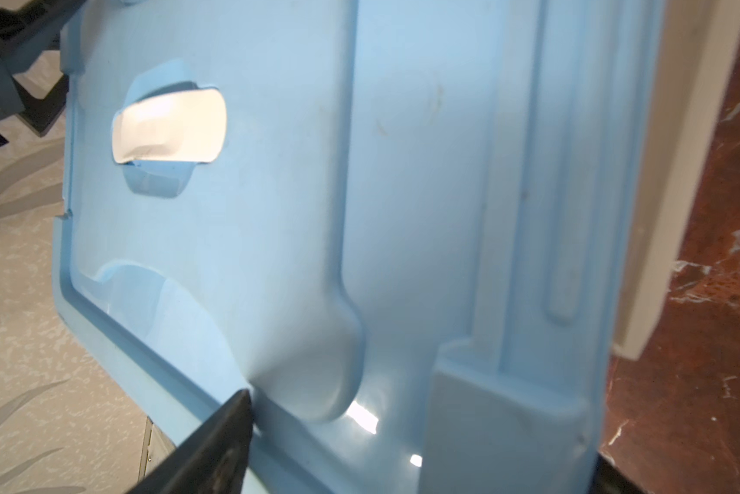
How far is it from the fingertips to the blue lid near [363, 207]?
6 cm

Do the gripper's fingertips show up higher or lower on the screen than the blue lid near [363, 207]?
lower

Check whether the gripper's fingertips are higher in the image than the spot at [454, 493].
yes

